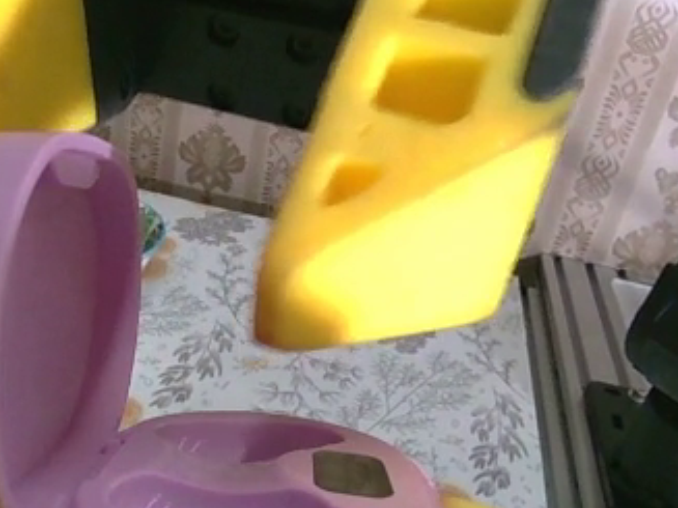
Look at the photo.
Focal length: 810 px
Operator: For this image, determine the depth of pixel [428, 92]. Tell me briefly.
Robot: The depth of pixel [428, 92] is 94 mm.
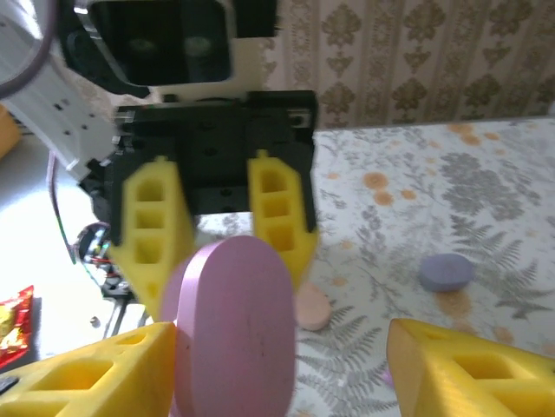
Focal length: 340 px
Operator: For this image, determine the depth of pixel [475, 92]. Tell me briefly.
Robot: The depth of pixel [475, 92] is 668 mm.
